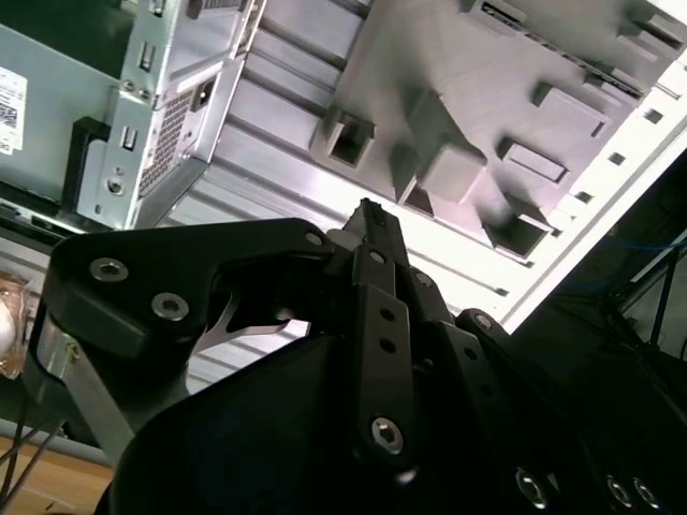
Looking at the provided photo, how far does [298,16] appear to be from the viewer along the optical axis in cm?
31.0

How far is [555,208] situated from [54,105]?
37.8cm

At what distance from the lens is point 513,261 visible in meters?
0.413

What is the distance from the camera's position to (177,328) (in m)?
0.073

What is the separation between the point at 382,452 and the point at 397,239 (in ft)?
0.306

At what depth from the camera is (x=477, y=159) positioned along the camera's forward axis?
21.4cm

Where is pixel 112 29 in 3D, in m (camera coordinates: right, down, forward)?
(-0.130, -0.127, 0.237)

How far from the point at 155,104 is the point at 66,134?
0.058 meters

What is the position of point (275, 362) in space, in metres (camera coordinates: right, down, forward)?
(-0.012, 0.020, 0.079)

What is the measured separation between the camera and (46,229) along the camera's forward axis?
0.220 m

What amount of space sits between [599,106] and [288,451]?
36.5cm

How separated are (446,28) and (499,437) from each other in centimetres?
30.5

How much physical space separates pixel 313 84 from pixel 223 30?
4.43 inches

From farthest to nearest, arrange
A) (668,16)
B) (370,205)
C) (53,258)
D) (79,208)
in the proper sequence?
(668,16)
(79,208)
(370,205)
(53,258)

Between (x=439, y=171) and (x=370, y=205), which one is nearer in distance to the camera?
(x=370, y=205)

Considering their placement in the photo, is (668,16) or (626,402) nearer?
(668,16)

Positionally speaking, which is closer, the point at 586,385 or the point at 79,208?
the point at 79,208

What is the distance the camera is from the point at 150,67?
17.2 centimetres

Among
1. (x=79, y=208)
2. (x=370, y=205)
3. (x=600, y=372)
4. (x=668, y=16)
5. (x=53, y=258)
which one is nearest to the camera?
(x=53, y=258)

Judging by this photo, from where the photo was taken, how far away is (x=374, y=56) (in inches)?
12.47

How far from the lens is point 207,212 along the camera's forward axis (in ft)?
1.305

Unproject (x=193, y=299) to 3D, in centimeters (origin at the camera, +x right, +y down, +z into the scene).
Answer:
(-2.8, 0.9, 8.0)

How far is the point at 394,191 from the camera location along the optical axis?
375 mm
